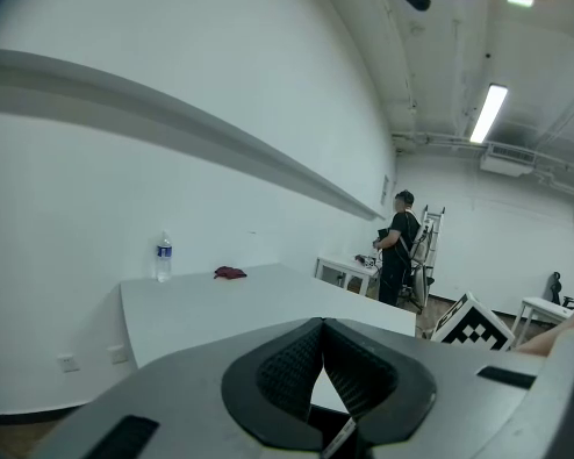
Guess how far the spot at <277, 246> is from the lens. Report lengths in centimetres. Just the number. 126.1
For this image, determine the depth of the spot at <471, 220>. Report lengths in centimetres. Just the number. 226.6
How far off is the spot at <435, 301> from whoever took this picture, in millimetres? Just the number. 2389
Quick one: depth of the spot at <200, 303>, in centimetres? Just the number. 61.0
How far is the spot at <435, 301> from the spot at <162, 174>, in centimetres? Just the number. 397.2
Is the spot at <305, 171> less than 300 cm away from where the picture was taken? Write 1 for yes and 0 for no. 1
